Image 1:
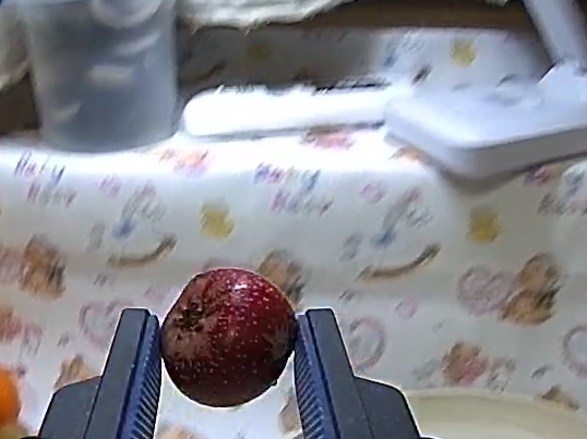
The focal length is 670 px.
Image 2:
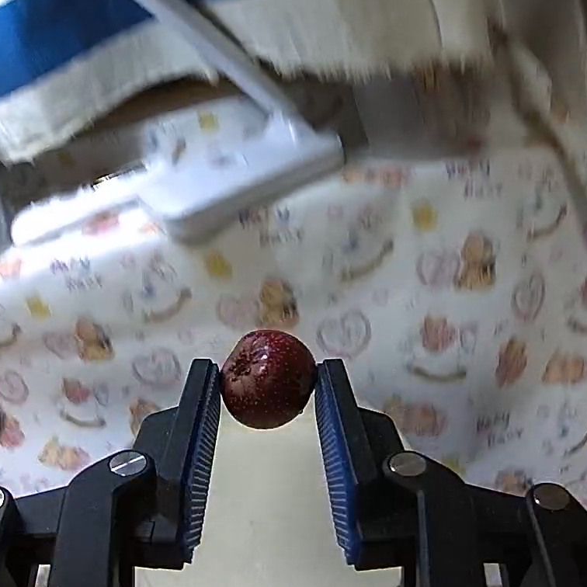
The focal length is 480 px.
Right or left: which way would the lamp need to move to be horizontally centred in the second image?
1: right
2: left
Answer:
1
